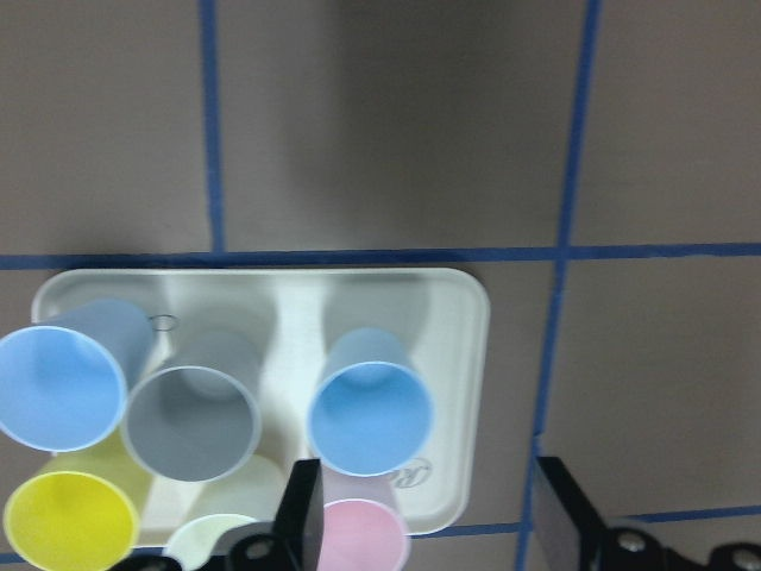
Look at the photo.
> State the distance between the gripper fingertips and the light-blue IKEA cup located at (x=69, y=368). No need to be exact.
Around 30 cm
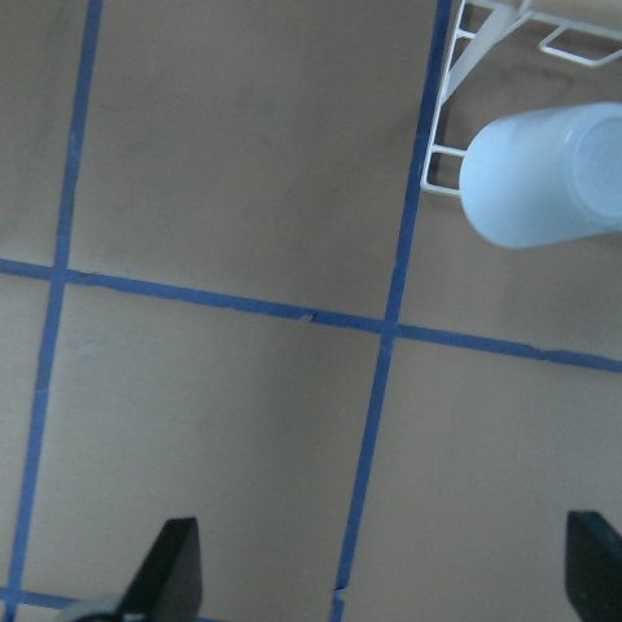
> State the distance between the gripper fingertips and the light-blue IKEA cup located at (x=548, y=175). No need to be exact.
Around 19 cm
